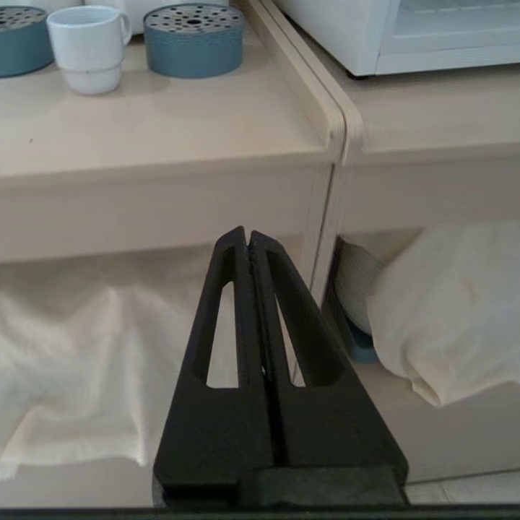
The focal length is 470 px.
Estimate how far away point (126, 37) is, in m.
0.513
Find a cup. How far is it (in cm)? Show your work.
Pixel: (89, 44)
Opposite edges: (54, 55), (126, 44)
Span in pixels = √((126 − 54)² + (55 − 44)²) = 73 px
Real span ≈ 7.5 cm
Distance = focal length × real span / span in pixels = 470 × 7.5 / 73 = 48.3 cm
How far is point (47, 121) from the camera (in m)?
0.467
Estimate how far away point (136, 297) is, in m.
0.677
